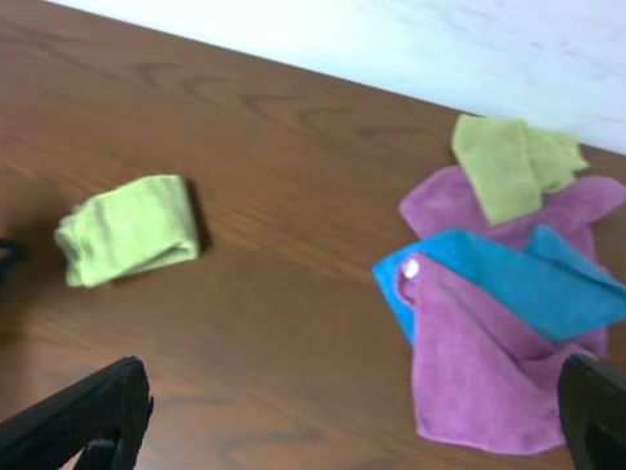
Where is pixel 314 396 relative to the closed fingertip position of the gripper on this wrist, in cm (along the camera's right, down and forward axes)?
(-0.4, 14.4, 37.6)

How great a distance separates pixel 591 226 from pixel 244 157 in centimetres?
51.0

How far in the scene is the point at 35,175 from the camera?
2.046 feet

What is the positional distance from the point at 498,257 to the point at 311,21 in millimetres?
467

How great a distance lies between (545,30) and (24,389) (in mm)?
768

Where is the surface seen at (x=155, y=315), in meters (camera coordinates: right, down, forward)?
(-0.186, 0.095, 0.520)

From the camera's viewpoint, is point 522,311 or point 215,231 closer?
point 522,311

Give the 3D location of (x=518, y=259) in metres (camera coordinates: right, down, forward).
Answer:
(0.254, 0.030, 0.503)

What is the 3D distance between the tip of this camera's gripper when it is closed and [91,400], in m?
0.05

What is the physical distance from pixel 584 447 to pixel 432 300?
0.41 m

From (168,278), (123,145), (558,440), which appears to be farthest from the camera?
(123,145)

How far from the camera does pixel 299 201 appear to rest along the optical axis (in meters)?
0.59

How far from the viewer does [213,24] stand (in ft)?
2.49

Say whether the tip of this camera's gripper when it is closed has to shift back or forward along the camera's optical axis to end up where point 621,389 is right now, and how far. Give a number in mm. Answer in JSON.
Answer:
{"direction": "back", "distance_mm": 24}

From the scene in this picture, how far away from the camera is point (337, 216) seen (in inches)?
22.96

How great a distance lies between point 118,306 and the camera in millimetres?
526

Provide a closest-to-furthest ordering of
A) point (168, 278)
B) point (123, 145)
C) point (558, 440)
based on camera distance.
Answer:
point (558, 440), point (168, 278), point (123, 145)

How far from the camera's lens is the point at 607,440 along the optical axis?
3.03 inches

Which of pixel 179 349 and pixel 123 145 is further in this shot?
pixel 123 145

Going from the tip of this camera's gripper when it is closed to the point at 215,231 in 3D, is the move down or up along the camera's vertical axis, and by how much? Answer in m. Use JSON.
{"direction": "up", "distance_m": 0.039}

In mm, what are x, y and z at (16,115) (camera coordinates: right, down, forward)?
(-452, -183, 680)

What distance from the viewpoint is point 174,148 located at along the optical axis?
64.5 cm

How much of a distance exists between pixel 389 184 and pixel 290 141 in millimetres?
166

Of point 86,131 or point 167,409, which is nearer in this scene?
point 167,409

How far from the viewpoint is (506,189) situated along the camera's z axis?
54.2cm

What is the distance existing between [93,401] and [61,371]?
49.1 centimetres

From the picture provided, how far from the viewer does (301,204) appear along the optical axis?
59.2 cm
